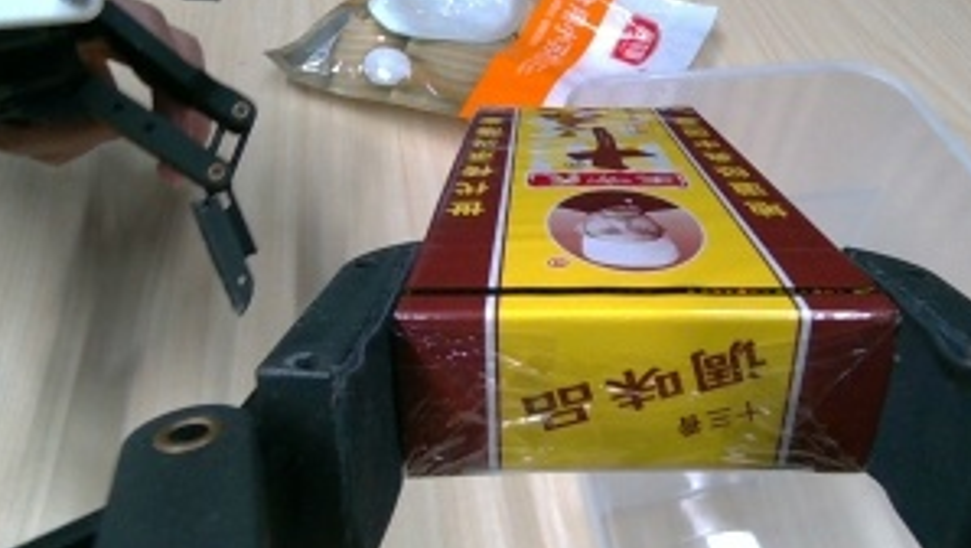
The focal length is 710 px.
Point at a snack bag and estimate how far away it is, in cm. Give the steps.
Location: (490, 27)
Endpoints: (340, 3), (687, 66)
Size in the image = sqrt((687 - 340)^2 + (66 - 3)^2) = 353 px
True size: about 19.3 cm
Distance = focal length * true size / size in the image = 710 * 19.3 / 353 = 38.8 cm
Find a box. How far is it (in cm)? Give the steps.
Location: (643, 327)
Endpoints: (404, 292), (873, 285)
Size in the image = sqrt((873 - 404)^2 + (292 - 285)^2) = 469 px
True size: about 5.4 cm
Distance = focal length * true size / size in the image = 710 * 5.4 / 469 = 8.2 cm
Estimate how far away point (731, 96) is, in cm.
26.1
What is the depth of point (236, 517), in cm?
5.3
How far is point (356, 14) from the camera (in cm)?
37.9
